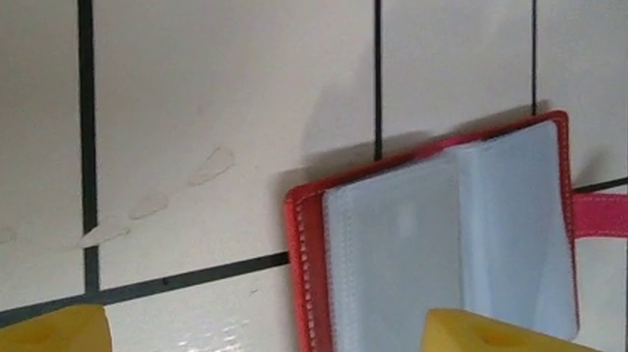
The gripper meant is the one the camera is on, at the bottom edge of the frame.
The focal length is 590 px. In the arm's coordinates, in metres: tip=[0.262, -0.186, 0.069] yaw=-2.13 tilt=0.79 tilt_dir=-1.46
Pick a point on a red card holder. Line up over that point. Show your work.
Red card holder: at (591, 215)
Where the gripper would land: (106, 262)
Error right in the picture: about 0.229 m
Error up in the picture: about -0.011 m, ignoring height (the point only appears above the landing spot because of the viewpoint)
Picture right, in the arm's axes = (cos(yaw), sin(yaw)) = (cos(-2.13), sin(-2.13)) = (-0.531, -0.848)
Picture up, in the arm's axes = (-sin(yaw), cos(yaw)) = (0.848, -0.531)
Move = error right * picture right + error up * picture up = 0.229 * (-0.531, -0.848) + (-0.011) * (0.848, -0.531) = (-0.131, -0.188) m
Target = tip + move = (0.262, -0.186) + (-0.131, -0.188) = (0.131, -0.374) m
Distance to move = sqrt((-0.131)^2 + (-0.188)^2) = 0.229 m
Lined up before the move (within 0.02 m)? 0.229 >= 0.02, so no
